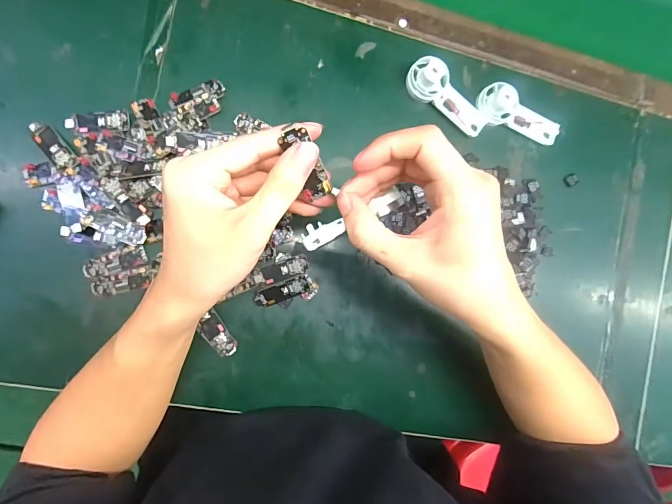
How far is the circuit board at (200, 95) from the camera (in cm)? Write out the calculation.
Edge pixels: (169, 100), (225, 86)
Real size ≈ 5.3 cm
Size in the image = √((225 - 169)² + (100 - 86)²) = 58 px
Focal length ≈ 370 px
Distance from the camera = focal length · real size / size in the image = 370 · 5.3 / 58 = 33.8 cm
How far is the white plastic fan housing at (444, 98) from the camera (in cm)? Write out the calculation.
Edge pixels: (410, 66), (487, 121)
Real size ≈ 9.4 cm
Size in the image = √((487 - 410)² + (121 - 66)²) = 95 px
Distance from the camera = focal length · real size / size in the image = 370 · 9.4 / 95 = 36.6 cm
